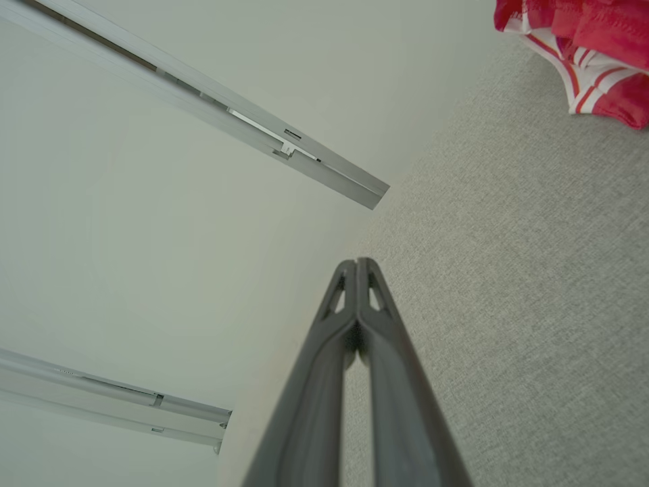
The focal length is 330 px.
In this image, the depth of point (149, 103) is roughly 66.3cm.
The 3D distance between point (119, 412) and point (266, 273) comes to 74.2cm.
Comparing point (176, 87) and point (212, 412), the smaller distance from the camera belongs to point (176, 87).
Ranking point (177, 410) and point (612, 39) by depth, the farther comes out as point (177, 410).
